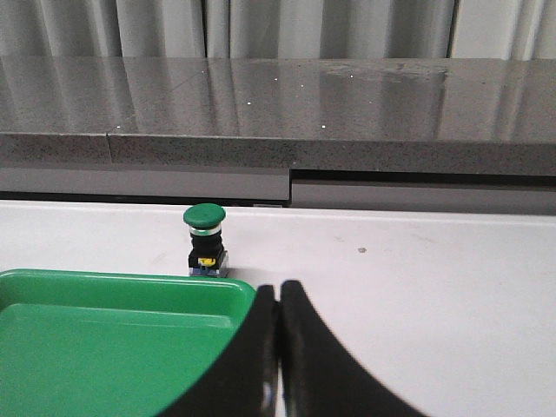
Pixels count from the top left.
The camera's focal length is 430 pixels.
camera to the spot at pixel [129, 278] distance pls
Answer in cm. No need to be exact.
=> 38 centimetres
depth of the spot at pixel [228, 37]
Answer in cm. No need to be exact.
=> 99 centimetres
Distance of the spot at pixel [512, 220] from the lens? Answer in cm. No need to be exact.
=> 53 centimetres
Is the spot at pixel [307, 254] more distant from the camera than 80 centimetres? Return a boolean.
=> false
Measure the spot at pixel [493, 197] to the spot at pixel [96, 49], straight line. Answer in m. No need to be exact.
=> 0.95 metres
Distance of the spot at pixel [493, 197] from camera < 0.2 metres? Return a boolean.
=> false
